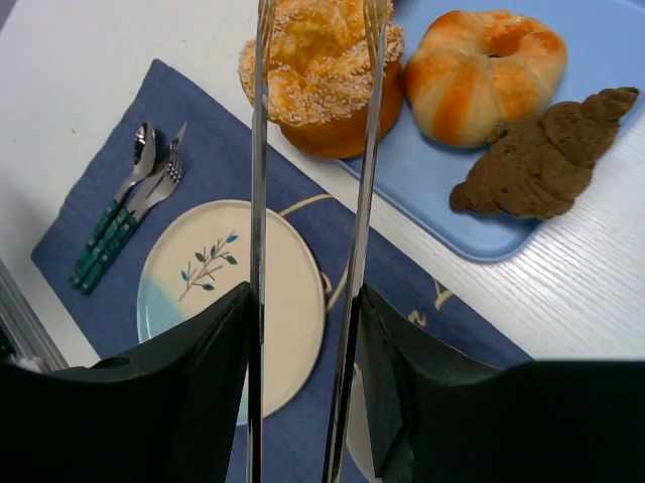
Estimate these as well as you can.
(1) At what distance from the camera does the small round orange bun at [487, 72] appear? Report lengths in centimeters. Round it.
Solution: 27
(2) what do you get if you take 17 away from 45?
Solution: it's 28
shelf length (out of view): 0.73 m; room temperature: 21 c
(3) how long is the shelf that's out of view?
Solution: the shelf is 0.73 m long.
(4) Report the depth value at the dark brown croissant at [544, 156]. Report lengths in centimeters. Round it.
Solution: 23
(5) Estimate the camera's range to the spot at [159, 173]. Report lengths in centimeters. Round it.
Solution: 43
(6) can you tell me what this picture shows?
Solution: a black gripper with two long fingers is over a table with bread on a blue tray, and a plate and some green-handled cutlery on a dark blue cloth.
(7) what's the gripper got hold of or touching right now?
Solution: it looks to be closing on the sesame-topped bun, with a finger on either side of it, though i can't tell if it's actually touching.
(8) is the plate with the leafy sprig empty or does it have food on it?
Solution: the plate is empty.
